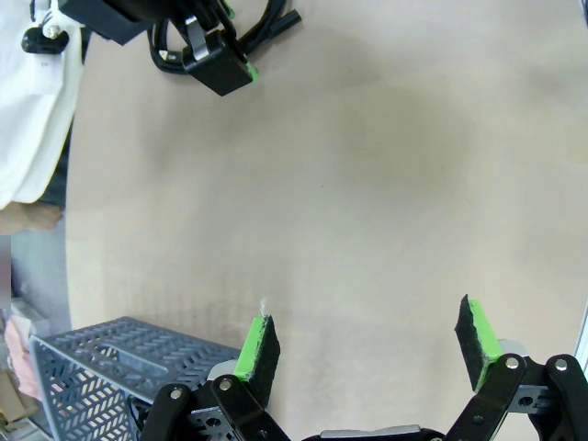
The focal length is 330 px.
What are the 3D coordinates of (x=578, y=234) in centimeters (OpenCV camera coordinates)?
(23.9, 0.7, 20.9)

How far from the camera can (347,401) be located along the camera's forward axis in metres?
0.277

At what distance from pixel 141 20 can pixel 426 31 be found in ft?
0.737

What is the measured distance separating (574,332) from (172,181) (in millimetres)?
412

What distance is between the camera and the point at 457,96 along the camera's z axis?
0.772 feet

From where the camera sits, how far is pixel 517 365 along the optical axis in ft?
0.257

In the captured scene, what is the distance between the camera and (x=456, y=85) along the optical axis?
23.5 cm

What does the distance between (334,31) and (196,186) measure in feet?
0.637

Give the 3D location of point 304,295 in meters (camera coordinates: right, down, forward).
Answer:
(0.008, 0.060, 0.283)

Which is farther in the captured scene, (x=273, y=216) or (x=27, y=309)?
(x=27, y=309)

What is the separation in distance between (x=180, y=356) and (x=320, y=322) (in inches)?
5.10

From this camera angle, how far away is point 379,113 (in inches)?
10.06

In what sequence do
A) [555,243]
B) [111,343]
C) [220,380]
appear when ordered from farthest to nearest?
[111,343]
[555,243]
[220,380]

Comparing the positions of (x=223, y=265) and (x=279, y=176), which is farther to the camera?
(x=223, y=265)

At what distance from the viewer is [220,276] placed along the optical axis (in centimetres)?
30.7

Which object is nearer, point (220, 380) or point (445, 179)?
point (220, 380)

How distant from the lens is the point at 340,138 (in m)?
0.267

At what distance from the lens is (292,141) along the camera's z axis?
0.915 feet

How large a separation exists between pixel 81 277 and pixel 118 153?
6.87 inches

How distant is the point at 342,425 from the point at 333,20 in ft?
1.241

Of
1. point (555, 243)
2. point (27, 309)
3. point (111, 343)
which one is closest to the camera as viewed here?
point (555, 243)

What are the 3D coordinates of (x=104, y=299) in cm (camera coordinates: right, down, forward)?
(-23.8, 9.2, 36.1)

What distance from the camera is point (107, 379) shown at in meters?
0.201
